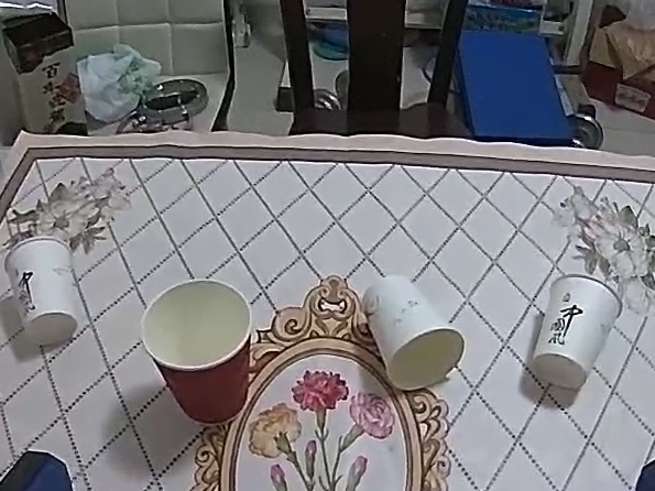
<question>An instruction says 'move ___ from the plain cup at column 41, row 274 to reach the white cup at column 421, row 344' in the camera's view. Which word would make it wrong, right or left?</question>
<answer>left</answer>
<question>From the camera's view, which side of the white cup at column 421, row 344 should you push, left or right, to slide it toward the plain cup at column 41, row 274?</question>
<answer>right</answer>
